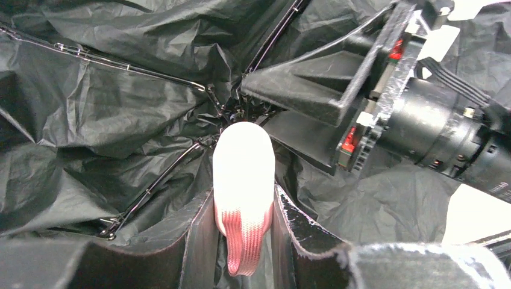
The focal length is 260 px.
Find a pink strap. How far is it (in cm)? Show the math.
Location: (244, 250)
Edge pixels: (214, 198), (273, 198)
Span in the image = 273 - 214 = 59 px
Real span ≈ 2.6 cm
Depth = focal length × real span / span in the image = 260 × 2.6 / 59 = 11.5 cm
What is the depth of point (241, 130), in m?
0.121
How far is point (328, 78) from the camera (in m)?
0.177
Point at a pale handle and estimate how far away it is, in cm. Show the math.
Location: (243, 162)
Edge pixels: (214, 198), (273, 198)
Span in the image = 273 - 214 = 59 px
Real span ≈ 2.6 cm
Depth = focal length × real span / span in the image = 260 × 2.6 / 59 = 11.5 cm
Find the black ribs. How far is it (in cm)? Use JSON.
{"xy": [148, 191], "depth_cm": 27.4}
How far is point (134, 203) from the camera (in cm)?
26.9
